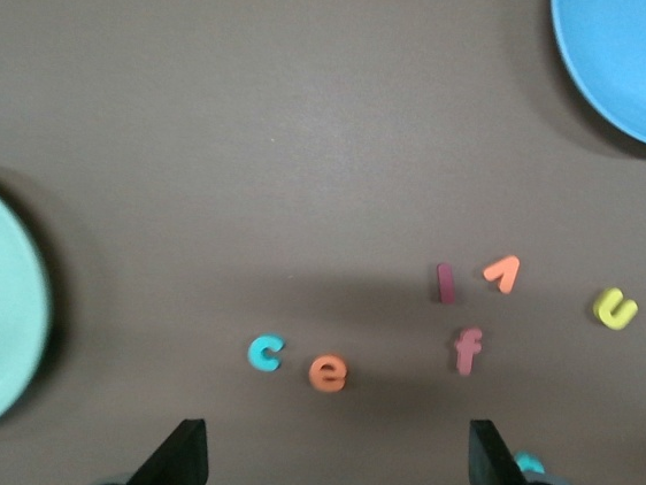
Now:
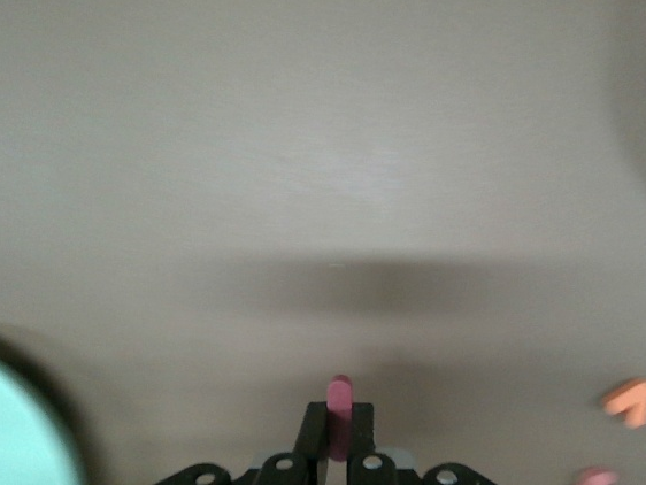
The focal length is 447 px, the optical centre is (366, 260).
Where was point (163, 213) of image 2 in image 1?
[139, 87]
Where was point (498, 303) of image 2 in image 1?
[400, 184]
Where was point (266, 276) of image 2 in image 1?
[217, 146]
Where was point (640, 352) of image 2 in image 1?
[511, 234]
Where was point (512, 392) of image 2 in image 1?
[406, 258]
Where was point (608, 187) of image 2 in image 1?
[494, 98]
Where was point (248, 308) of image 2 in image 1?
[201, 171]
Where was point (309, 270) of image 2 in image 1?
[252, 144]
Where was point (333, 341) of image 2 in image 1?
[267, 204]
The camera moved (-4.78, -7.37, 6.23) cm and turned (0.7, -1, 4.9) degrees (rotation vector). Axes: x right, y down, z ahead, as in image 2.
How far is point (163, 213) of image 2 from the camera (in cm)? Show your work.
In image 1: (139, 87)
Lens distortion: small
Without the rotation = (139, 87) rotated by (-0.7, 1, -4.9) degrees = (136, 114)
Parallax in y = 114 - 213 = -99 px
Pixels from centre = 114 - 260 = -146 px
Depth = (focal length · move down - pixels from centre · move ahead) / parallax = (447 · (-7.37) - (-146) · 6.23) / (-99) = (-3294.39 - (-909.58)) / (-99) = -2384.81 / (-99) = 24.1 cm
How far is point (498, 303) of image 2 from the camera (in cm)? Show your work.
In image 1: (400, 184)
Lens distortion: small
Without the rotation = (400, 184) rotated by (-0.7, 1, -4.9) degrees = (401, 187)
Parallax in y = 187 - 303 = -116 px
Pixels from centre = 187 - 260 = -73 px
Depth = (focal length · move down - pixels from centre · move ahead) / parallax = (447 · (-7.37) - (-73) · 6.23) / (-116) = (-3294.39 - (-454.79)) / (-116) = -2839.6 / (-116) = 24.5 cm
